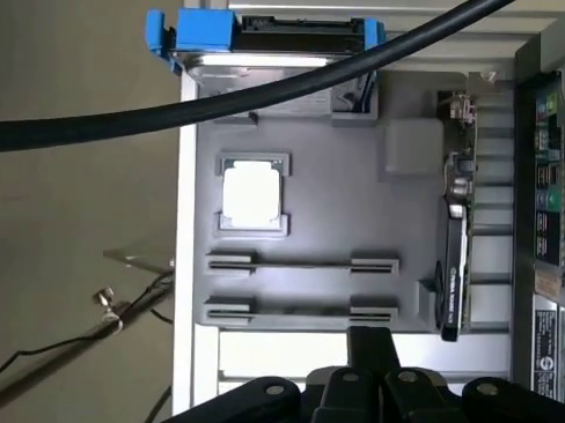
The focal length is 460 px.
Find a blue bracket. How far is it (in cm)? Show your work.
Location: (204, 30)
Edge pixels: (146, 41), (230, 41)
Size in pixels = 230 - 146 = 84 px
True size ≈ 3.9 cm
Distance = focal length × true size / size in pixels = 460 × 3.9 / 84 = 21.4 cm
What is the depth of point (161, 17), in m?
0.21
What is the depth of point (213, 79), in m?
0.25
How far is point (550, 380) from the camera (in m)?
0.35
